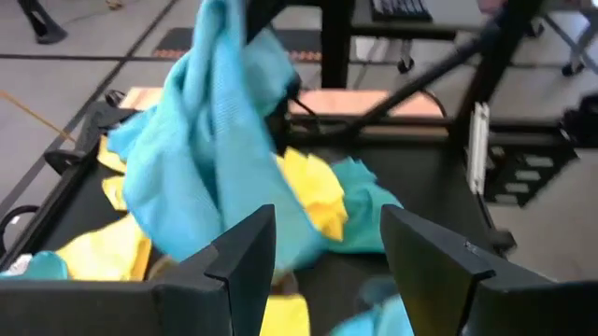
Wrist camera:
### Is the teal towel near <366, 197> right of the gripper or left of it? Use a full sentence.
For alignment with the teal towel near <366, 197>, the direction of travel is right.

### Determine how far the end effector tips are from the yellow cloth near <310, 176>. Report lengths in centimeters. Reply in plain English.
Straight-line range from the fingertips to the yellow cloth near <310, 176>: 36.4 centimeters.

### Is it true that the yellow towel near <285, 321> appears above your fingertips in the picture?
No.

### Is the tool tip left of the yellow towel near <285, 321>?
No

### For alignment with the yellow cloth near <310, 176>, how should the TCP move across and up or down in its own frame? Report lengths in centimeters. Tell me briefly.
Move 0.3 centimeters right and 11.5 centimeters down.

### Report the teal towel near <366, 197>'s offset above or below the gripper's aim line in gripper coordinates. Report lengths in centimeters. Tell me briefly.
Move 12.6 centimeters down.

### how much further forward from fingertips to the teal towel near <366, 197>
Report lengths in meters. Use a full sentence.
The forward distance from the fingertips along the gripper's axis to the teal towel near <366, 197> is 0.295 meters.

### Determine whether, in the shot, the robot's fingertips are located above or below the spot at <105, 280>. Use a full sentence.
In the shot, the robot's fingertips are above the spot at <105, 280>.

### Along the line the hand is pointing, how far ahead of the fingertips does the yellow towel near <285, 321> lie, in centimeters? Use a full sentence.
The approach depth from the fingertips to the yellow towel near <285, 321> is about 12.7 centimeters.

